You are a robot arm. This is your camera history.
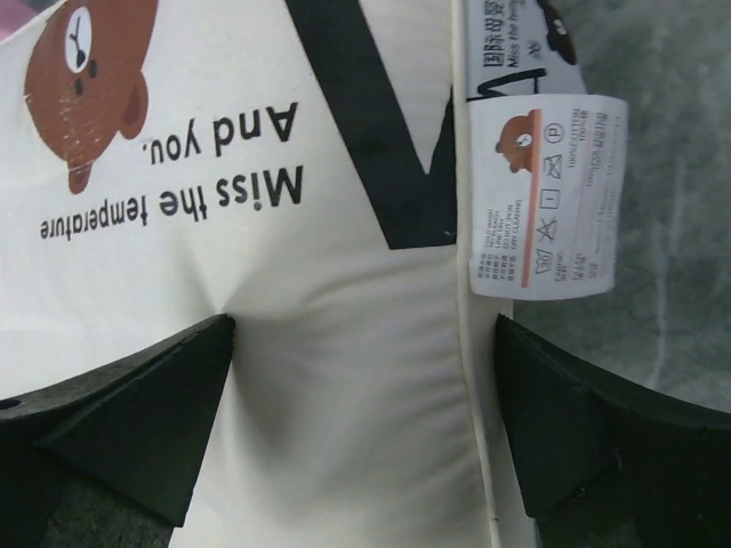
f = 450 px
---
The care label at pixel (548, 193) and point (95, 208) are 17 cm apart.
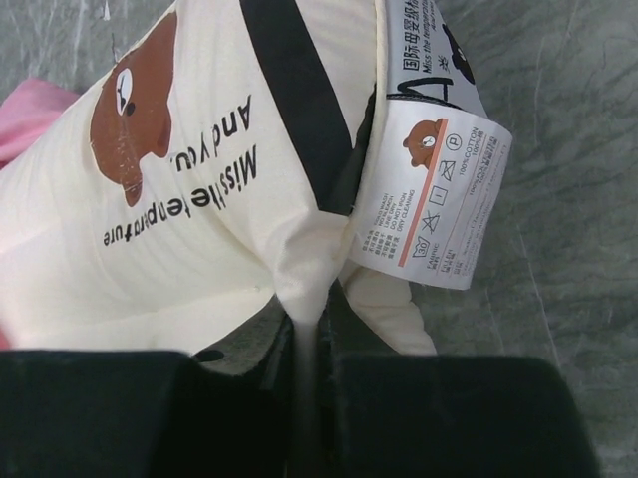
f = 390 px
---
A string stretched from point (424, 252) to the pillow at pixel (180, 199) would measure 10 cm.
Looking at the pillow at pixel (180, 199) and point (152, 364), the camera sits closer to point (152, 364).
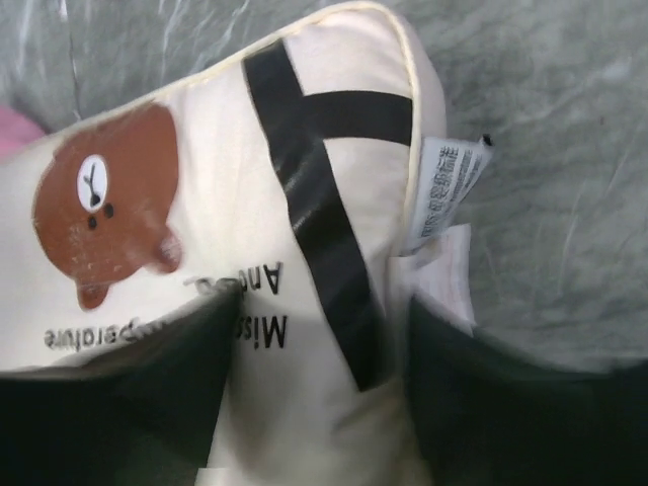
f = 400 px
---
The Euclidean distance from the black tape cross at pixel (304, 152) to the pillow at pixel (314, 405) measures 8 cm.
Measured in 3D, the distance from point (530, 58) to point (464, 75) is 3 cm.
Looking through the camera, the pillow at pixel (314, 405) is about 12 cm away.
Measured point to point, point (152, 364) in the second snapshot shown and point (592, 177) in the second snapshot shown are 19 cm apart.
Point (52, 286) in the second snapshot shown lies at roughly 24 cm from the camera.
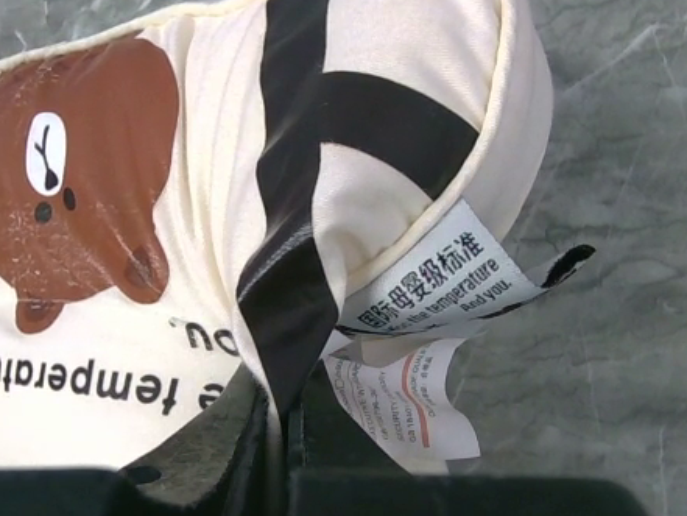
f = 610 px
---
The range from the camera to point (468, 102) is 11 cm.
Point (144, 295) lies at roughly 15 cm from the camera.
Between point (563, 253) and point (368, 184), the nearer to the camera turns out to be point (368, 184).
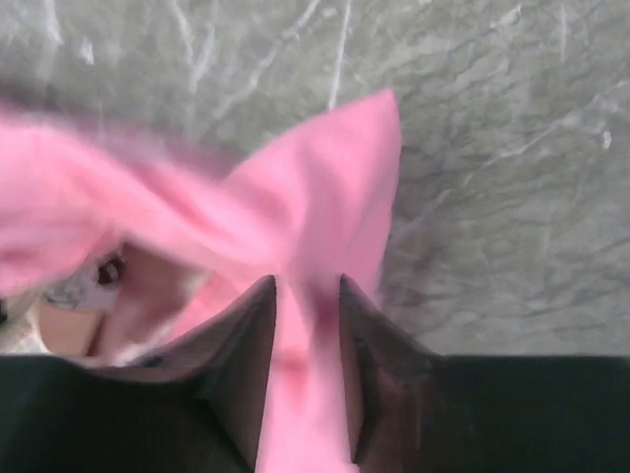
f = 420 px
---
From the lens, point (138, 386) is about 4 cm away.
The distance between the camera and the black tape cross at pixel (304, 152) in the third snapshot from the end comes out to 12 cm.
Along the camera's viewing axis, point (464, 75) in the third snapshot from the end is 18 cm out.
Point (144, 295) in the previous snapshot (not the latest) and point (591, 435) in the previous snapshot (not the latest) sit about 15 cm from each other.
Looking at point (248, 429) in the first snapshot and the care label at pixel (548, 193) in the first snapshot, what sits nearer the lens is the care label at pixel (548, 193) in the first snapshot.
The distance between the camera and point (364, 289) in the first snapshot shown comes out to 13 cm.
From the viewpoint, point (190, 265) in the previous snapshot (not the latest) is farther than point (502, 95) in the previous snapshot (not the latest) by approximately 3 cm.
